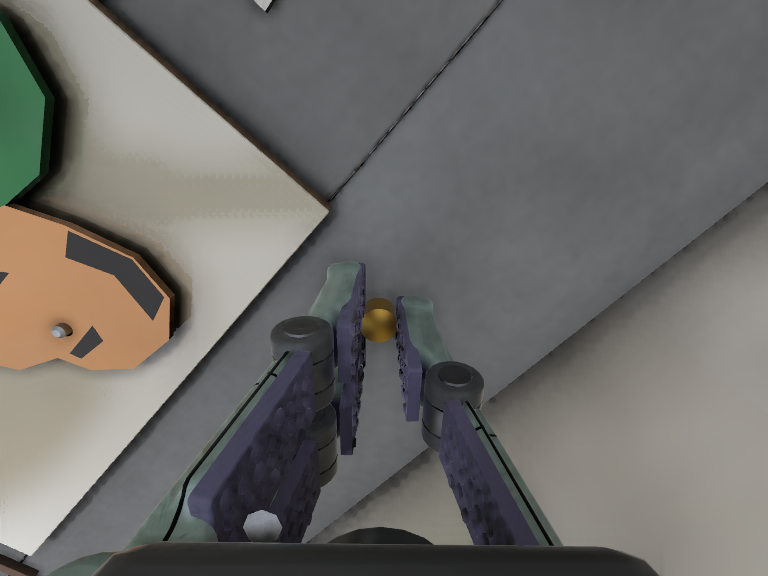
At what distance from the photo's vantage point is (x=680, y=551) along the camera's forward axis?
0.388 ft

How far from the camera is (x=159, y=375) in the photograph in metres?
0.188

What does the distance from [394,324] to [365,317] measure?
11mm

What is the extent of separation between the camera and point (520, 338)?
0.191 meters

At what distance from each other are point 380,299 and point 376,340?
0.052 feet

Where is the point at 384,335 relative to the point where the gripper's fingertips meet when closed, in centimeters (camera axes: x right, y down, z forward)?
(0.1, 0.0, 0.8)

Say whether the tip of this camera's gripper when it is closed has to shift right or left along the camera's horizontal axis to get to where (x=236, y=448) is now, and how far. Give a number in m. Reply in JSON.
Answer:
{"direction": "left", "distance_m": 0.021}

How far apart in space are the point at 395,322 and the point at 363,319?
0.012 meters

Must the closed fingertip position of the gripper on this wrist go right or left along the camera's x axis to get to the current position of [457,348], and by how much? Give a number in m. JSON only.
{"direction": "right", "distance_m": 0.039}

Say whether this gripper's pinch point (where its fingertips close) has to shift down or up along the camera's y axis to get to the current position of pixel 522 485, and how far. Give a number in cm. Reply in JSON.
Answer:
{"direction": "down", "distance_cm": 2.0}

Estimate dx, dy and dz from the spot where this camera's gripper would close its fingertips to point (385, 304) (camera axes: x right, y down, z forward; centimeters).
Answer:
(0.2, -1.1, 1.1)

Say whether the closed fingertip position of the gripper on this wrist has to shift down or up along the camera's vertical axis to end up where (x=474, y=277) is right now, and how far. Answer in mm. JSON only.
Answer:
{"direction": "up", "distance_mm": 23}

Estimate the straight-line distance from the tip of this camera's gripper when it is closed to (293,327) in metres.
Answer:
0.047

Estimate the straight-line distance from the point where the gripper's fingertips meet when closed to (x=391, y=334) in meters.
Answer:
0.010

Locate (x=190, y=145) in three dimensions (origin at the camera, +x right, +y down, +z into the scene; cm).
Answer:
(-7.4, -5.5, 14.6)

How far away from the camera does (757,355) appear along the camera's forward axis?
0.137 meters

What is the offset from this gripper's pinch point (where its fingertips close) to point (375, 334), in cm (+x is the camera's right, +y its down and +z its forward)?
(-0.2, -0.1, 0.8)

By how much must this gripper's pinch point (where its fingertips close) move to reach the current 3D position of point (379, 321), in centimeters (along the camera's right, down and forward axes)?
(0.0, -0.6, 0.6)

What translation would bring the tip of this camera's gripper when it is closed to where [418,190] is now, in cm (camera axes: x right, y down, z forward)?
(1.6, -5.9, 3.1)

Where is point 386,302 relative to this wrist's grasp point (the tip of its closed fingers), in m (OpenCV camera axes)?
(0.002, -0.012, 0.013)
